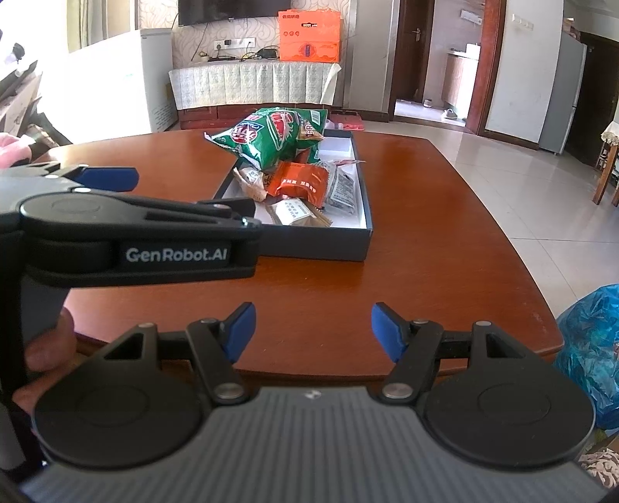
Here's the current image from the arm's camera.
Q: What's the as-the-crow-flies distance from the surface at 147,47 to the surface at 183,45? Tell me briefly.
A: That's roughly 0.54 m.
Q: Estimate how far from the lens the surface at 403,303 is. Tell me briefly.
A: Depth: 0.26 m.
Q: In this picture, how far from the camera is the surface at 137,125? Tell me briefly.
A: The surface at 137,125 sits about 1.66 m away.
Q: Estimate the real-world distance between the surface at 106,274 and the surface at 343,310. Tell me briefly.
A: Best guess: 0.21 m.
